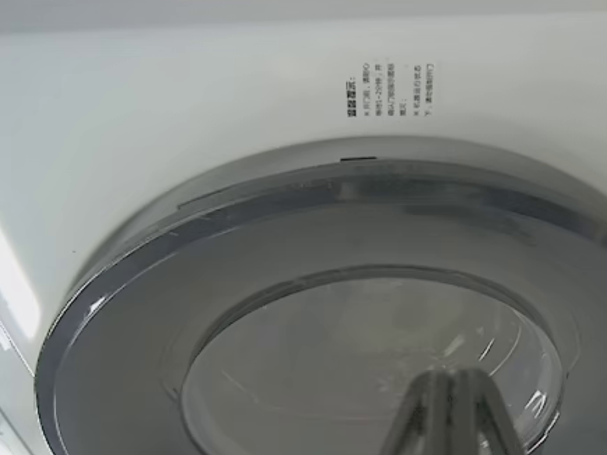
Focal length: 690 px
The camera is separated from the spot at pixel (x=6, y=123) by 39 centimetres.
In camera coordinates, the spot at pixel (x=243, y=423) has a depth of 56 centimetres.
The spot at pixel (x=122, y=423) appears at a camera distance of 51 centimetres.
